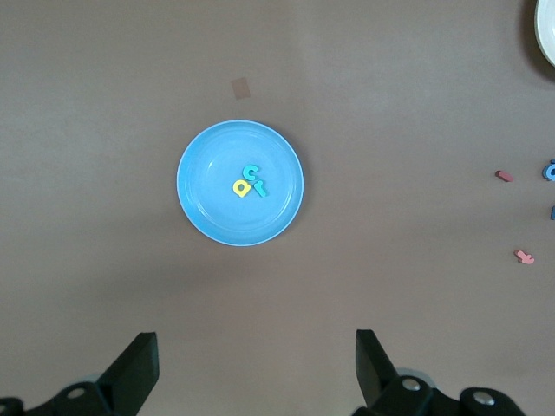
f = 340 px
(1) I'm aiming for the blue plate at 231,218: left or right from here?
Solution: Left
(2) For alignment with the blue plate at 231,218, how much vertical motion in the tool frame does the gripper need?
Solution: Up by 1.6 centimetres
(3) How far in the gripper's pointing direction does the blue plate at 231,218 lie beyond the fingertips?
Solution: 39.3 centimetres
